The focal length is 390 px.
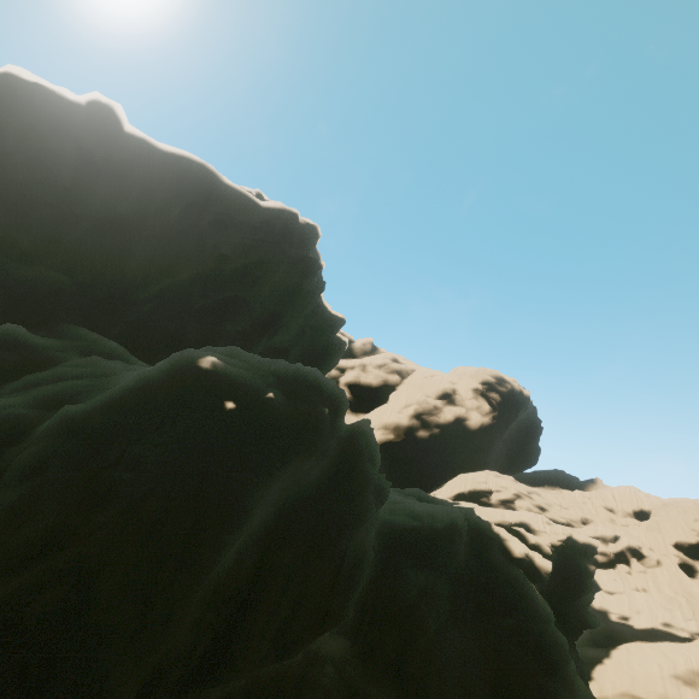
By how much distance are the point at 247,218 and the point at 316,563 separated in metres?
29.4

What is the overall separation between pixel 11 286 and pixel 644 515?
8166 centimetres

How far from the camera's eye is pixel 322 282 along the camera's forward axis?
46.1 m

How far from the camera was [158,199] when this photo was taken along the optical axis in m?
29.3

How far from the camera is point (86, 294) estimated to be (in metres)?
26.4

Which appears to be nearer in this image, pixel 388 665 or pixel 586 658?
pixel 388 665

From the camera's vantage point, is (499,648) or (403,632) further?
(499,648)

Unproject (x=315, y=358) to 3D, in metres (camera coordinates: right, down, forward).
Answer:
(-4.70, 1.20, 52.41)

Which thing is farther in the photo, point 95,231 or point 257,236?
point 257,236

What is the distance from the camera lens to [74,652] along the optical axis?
8607mm

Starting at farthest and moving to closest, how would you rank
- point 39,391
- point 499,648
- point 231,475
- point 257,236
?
point 257,236 > point 499,648 > point 39,391 > point 231,475

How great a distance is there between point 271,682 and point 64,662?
30.7 feet

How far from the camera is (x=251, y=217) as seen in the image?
35.1 meters

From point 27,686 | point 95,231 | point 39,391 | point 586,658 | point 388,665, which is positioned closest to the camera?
point 27,686

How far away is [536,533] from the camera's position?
102 feet

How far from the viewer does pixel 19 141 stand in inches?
1001

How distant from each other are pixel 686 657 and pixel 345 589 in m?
40.9

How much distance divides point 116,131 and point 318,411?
28.0 m

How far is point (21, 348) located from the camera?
18552 millimetres

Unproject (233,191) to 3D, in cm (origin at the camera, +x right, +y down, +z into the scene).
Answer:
(-996, -1357, 3291)

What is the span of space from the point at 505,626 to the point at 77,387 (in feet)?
82.9

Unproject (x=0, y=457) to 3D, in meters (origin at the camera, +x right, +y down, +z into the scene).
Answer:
(-9.77, 3.01, 10.80)

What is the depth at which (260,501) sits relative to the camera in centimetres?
1293
